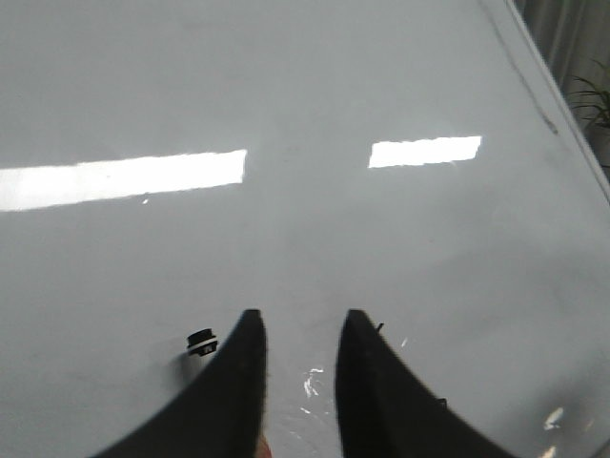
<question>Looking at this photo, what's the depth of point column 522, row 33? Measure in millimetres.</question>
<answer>620 mm</answer>
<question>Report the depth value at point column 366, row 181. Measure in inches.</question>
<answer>14.0 in</answer>
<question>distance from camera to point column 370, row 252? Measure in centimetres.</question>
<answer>32.9 cm</answer>
